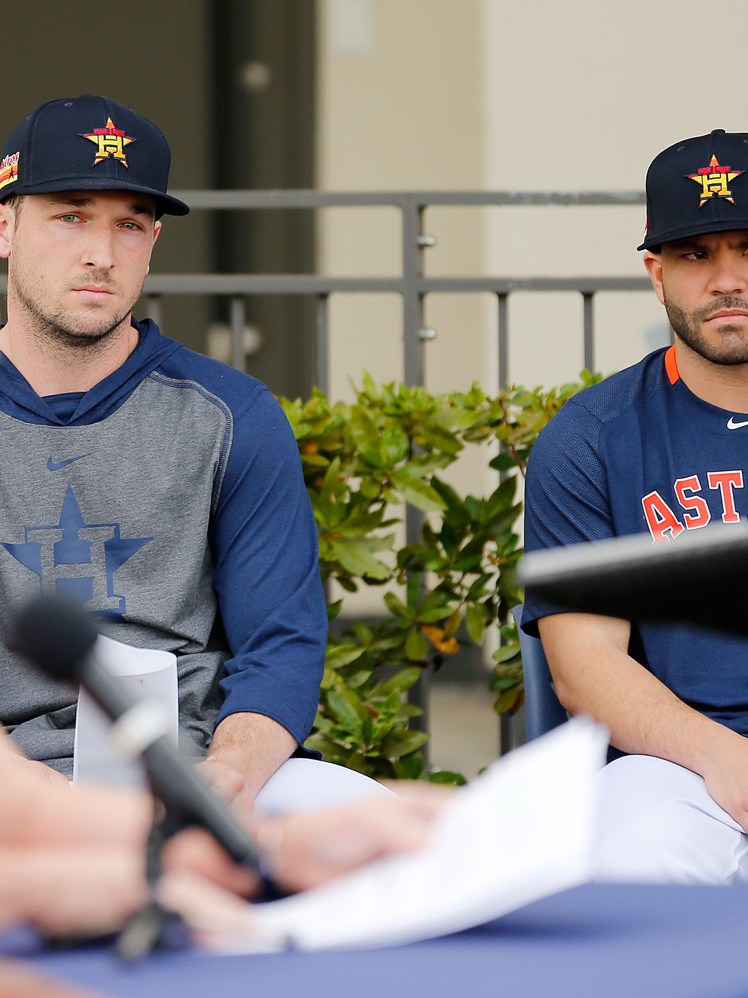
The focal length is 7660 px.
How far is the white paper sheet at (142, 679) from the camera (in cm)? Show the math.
Opposite edges: (125, 643), (125, 788)
Physical size parallel to the image plane ≈ 16.3 cm
Size in the image = 788 - 643 = 145 px
Depth = focal length · physical size / size in the image = 7660 · 16.3 / 145 = 861.1 cm
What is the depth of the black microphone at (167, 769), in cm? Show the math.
Opposite edges: (19, 605), (268, 873)
Physical size parallel to the image plane ≈ 31.6 cm
Size in the image = √((268 - 19)² + (873 - 605)²) = 366 px
Depth = focal length · physical size / size in the image = 7660 · 31.6 / 366 = 661.4 cm
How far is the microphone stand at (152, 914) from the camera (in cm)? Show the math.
Opposite edges: (173, 806), (130, 961)
Physical size parallel to the image plane ≈ 13.7 cm
Size in the image = √((173 - 130)² + (961 - 806)²) = 161 px
Depth = focal length · physical size / size in the image = 7660 · 13.7 / 161 = 651.8 cm
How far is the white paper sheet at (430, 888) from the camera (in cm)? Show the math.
Opposite edges: (221, 952), (600, 725)
Physical size parallel to the image plane ≈ 39.9 cm
Size in the image = √((600 - 221)² + (952 - 725)²) = 442 px
Depth = focal length · physical size / size in the image = 7660 · 39.9 / 442 = 691.5 cm
